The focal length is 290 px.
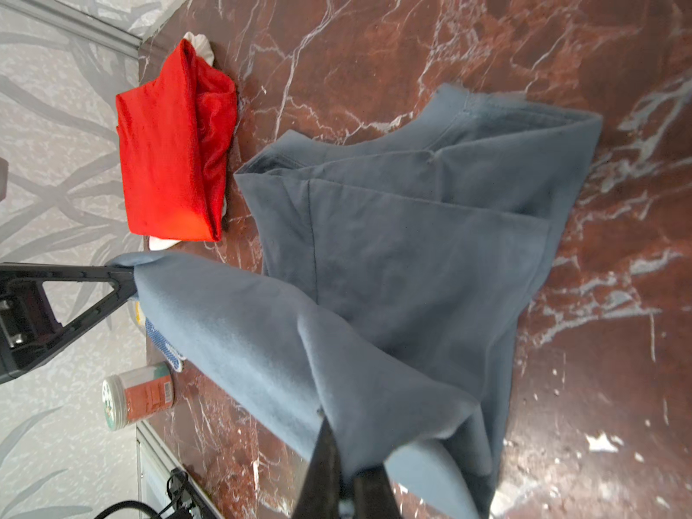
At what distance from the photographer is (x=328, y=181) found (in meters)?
0.257

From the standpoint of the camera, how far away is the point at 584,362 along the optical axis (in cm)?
16.0

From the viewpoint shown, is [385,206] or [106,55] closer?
[385,206]

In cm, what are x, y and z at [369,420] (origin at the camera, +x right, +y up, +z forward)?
(0.7, -4.4, 8.4)

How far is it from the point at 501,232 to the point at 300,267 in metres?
0.174

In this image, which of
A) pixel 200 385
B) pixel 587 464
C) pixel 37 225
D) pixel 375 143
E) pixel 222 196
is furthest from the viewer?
pixel 37 225

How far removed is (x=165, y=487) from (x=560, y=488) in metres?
0.630

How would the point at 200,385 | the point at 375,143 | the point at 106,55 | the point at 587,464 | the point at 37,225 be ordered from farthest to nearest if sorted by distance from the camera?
the point at 106,55
the point at 37,225
the point at 200,385
the point at 375,143
the point at 587,464

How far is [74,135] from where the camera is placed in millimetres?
546

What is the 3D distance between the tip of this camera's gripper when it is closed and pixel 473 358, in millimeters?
126

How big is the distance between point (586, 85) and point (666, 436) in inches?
6.61

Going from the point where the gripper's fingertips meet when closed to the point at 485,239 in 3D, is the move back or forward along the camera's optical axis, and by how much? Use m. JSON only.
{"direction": "forward", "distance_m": 0.087}

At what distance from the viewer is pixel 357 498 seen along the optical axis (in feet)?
0.203

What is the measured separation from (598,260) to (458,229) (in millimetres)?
72

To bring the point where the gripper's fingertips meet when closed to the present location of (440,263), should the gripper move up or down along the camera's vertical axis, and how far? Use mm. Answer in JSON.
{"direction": "up", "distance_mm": 48}

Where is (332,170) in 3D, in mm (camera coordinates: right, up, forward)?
(-12, 73, 256)

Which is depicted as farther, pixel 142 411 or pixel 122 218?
pixel 122 218

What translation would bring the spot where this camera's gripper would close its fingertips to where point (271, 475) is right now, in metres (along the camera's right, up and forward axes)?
(-0.087, -0.191, 0.253)

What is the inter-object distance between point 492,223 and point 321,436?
0.151 meters

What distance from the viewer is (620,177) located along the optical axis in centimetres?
14.8

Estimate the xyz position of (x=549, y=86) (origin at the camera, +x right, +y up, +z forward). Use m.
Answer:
(0.113, 0.090, 0.164)

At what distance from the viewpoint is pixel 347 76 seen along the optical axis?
249 millimetres

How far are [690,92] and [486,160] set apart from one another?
0.084 m

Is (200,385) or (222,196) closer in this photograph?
(222,196)

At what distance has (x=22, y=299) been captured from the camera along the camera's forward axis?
17.9 cm

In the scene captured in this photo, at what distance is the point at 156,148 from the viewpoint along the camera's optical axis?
395 millimetres

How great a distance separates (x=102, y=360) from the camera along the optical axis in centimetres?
61.4
